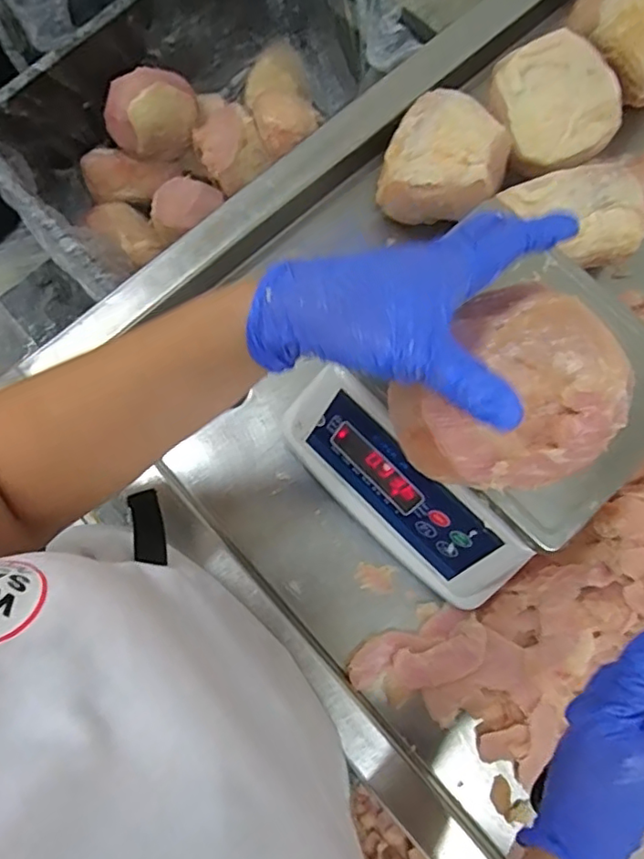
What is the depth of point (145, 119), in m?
0.78
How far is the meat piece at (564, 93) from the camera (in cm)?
57.2
